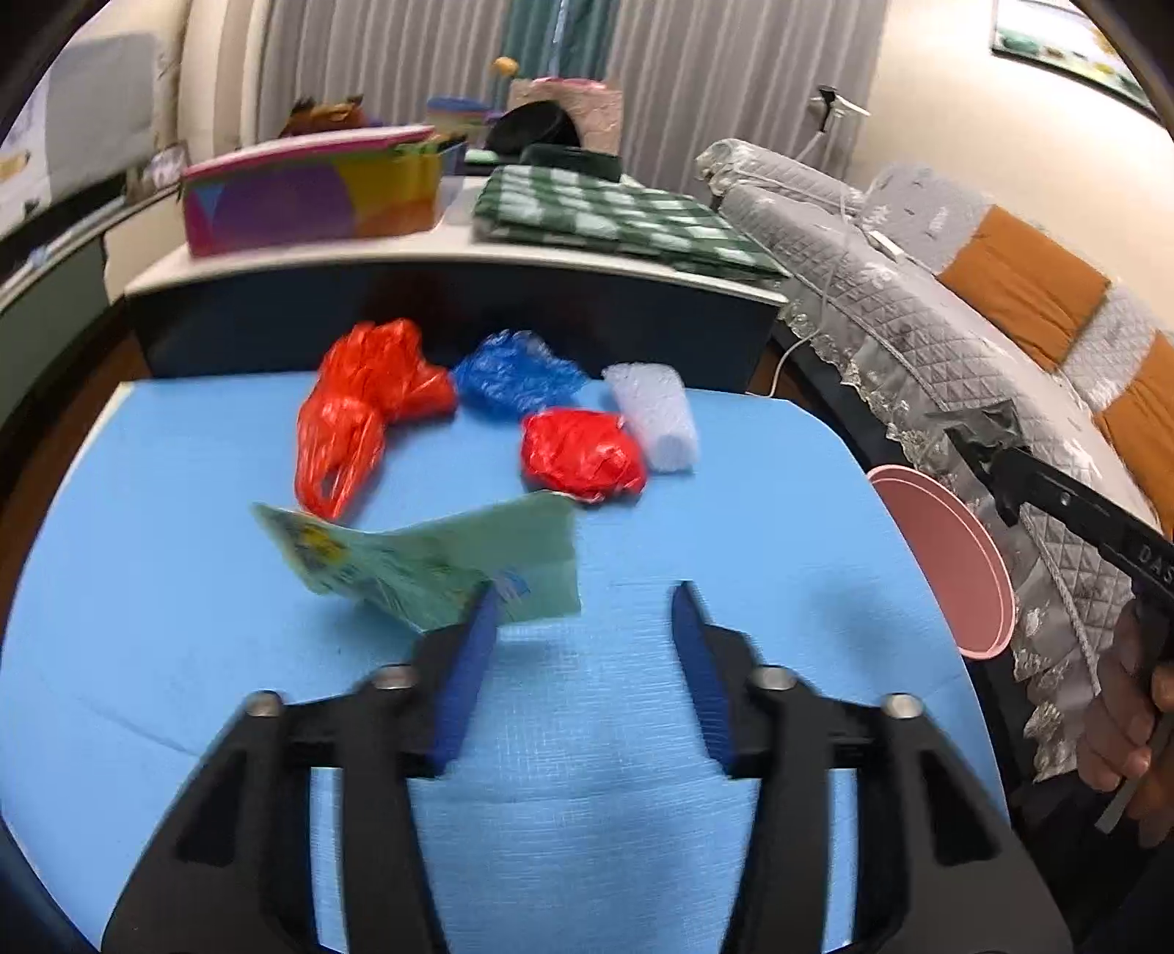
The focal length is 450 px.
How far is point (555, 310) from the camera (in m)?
0.32
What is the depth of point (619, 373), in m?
0.32
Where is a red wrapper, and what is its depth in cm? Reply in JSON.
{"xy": [580, 455], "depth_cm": 26.5}
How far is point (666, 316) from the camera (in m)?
0.33
